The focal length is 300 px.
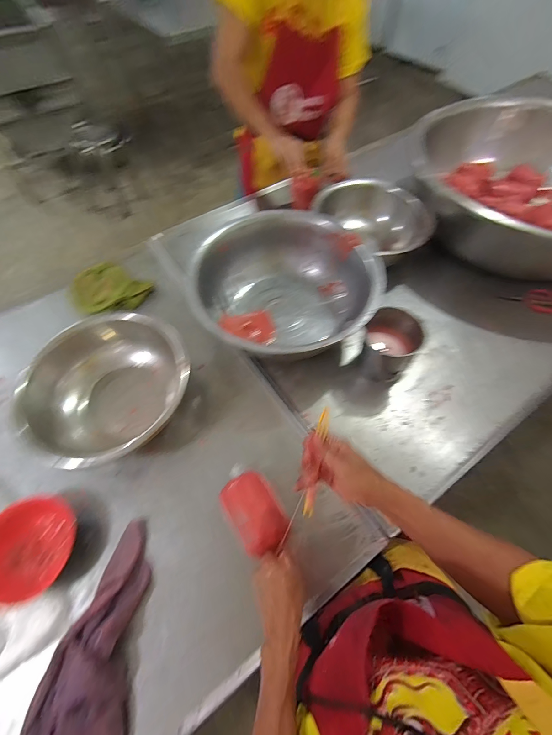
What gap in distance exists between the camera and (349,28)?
936mm

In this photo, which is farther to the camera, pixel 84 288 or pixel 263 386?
pixel 84 288

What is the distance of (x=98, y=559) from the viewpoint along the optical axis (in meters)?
0.574

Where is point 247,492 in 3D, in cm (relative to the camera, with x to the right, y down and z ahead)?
(-5.3, 23.5, 55.8)

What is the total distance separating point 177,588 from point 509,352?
897 millimetres

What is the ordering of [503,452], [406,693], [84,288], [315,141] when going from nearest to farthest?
[406,693], [84,288], [315,141], [503,452]

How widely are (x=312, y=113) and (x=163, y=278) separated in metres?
0.770

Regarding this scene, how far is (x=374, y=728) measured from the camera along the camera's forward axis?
0.263m

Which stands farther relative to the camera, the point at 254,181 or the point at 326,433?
the point at 254,181

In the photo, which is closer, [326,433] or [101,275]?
[326,433]

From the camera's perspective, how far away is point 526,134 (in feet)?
2.945

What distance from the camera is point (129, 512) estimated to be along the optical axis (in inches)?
24.18

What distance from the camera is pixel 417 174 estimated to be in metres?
0.856

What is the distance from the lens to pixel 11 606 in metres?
0.510

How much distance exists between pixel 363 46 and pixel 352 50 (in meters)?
0.044

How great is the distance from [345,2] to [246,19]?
0.306 meters

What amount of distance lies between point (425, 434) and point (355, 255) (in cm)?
46.0

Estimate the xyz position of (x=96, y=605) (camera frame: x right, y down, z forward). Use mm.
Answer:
(-311, 413, 517)

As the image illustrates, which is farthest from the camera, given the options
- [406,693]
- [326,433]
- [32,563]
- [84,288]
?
[84,288]

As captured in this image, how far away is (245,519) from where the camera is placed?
1.769 feet

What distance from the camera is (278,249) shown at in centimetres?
79.9

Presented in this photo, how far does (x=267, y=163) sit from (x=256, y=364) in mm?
865

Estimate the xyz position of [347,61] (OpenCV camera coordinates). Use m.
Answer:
(0.244, -1.047, 1.019)
